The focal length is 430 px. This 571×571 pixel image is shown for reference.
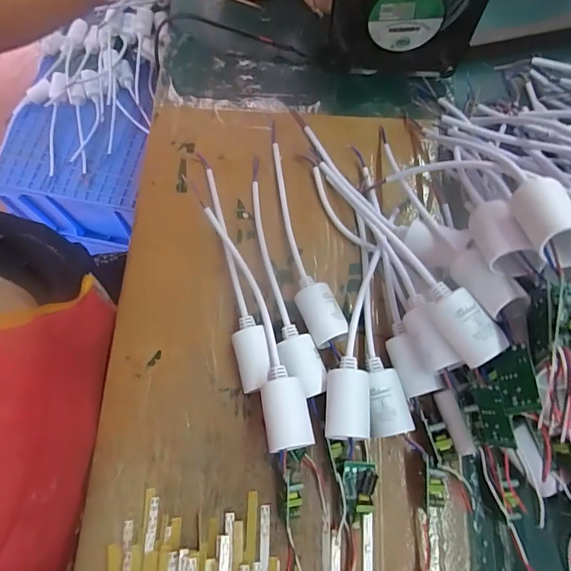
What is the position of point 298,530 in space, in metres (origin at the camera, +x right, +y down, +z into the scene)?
(0.009, 0.164, 0.285)

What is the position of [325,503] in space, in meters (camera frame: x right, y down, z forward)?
(0.027, 0.148, 0.288)

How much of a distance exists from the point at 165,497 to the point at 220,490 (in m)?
0.038

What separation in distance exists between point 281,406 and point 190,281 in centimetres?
13.1

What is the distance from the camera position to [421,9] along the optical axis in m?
0.341

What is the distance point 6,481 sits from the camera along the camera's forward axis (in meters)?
0.240

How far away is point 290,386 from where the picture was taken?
27.6cm

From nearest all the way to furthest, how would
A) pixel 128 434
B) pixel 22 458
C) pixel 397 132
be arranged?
pixel 22 458, pixel 128 434, pixel 397 132

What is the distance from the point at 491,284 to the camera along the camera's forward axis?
255mm

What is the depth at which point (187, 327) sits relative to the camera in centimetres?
32.8

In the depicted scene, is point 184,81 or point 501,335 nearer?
point 501,335

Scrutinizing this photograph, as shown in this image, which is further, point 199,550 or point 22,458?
point 199,550

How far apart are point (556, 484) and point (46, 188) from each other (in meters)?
0.781

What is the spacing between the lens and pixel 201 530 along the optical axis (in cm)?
28.2

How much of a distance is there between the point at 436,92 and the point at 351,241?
0.176 m

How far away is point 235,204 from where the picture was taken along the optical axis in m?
0.362

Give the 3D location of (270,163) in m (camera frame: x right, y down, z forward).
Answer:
(-0.013, -0.107, 0.375)

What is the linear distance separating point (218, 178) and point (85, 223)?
514 millimetres

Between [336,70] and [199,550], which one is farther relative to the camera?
[336,70]

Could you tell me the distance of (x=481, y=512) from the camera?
0.958ft

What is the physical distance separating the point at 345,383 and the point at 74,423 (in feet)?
0.593

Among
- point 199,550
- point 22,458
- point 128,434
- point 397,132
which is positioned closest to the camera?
point 22,458

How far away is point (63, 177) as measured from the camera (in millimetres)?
722
